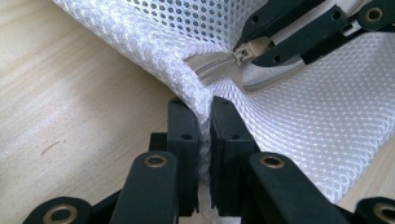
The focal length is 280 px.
is the spot at column 250, row 197 more distant from the lens than the spot at column 74, row 116
Nope
In the actual world, the spot at column 227, row 79 is how far from the spot at column 241, row 96? Reply in plain English.
A straight line from the spot at column 227, row 79 to the spot at column 241, row 96 would be 0.4 in long.
Quick one: depth of the spot at column 50, row 207? Reply in plain English.
The scene depth at the spot at column 50, row 207 is 2.3 in.
Find the distance between the spot at column 241, row 96 and the camera. Reply in plain English.
The spot at column 241, row 96 sits 5.7 in from the camera.
Estimate the distance from the camera to the spot at column 79, row 171. Reply in plain English.
The distance between the camera and the spot at column 79, row 171 comes out to 4.8 in.
Could you estimate how far the spot at column 351, row 97 is from the camera? Reply in plain English.
The spot at column 351, row 97 has a depth from the camera of 5.6 in.
